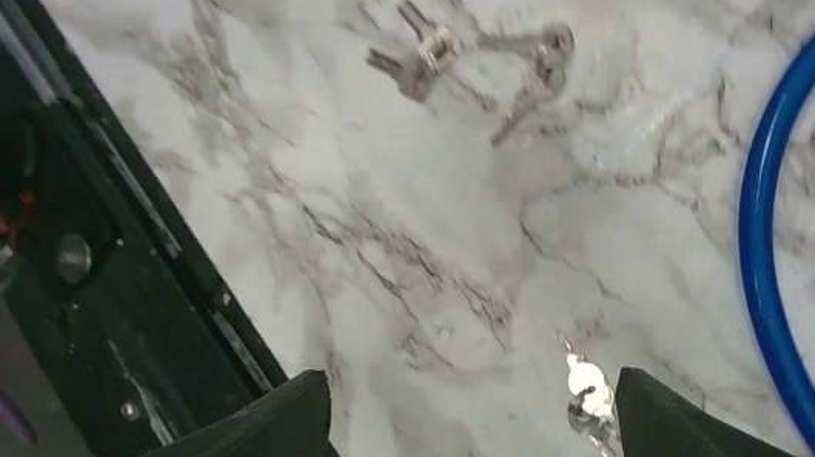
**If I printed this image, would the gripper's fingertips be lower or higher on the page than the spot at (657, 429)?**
The gripper's fingertips are higher in the image.

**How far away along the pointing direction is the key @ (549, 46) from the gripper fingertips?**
Roughly 17.2 cm ahead of the tips.

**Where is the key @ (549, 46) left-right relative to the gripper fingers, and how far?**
That's 3.0 cm to the right.

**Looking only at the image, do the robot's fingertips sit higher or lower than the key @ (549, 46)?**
In the image, the robot's fingertips appear lower than the key @ (549, 46).

